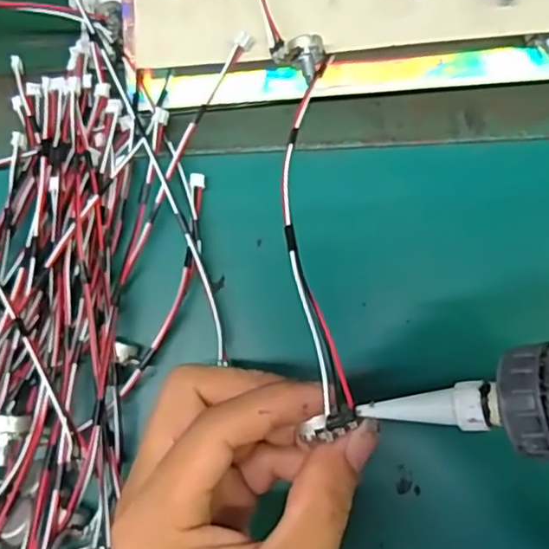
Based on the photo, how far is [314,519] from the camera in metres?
0.198

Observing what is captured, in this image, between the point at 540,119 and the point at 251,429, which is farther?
the point at 540,119

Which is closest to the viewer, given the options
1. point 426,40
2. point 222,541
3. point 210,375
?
point 222,541

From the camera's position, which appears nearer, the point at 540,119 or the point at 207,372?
the point at 207,372

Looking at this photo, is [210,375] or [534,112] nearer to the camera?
[210,375]

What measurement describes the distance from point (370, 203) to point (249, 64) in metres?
0.087

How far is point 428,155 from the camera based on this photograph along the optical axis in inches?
12.10

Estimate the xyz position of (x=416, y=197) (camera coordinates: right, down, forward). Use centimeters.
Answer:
(6.9, -3.8, 30.7)

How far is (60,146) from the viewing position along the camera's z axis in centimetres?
29.4

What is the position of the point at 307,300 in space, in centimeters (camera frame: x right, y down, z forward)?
(1.1, 0.8, 21.0)

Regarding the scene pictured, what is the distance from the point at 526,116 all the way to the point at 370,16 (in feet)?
0.307

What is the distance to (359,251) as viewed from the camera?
0.302m

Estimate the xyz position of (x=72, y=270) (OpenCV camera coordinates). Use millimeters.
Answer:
(-92, -2, 284)

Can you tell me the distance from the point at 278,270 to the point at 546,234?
0.442ft

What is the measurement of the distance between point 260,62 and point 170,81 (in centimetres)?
4.5

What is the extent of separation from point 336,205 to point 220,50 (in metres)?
0.092

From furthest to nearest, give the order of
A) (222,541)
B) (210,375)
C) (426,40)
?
(426,40), (210,375), (222,541)

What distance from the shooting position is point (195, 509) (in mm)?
196

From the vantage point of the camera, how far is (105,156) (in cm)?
29.9

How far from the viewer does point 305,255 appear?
0.987ft

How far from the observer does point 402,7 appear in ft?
0.938

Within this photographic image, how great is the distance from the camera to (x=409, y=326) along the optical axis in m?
0.295

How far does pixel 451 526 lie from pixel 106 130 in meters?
0.238
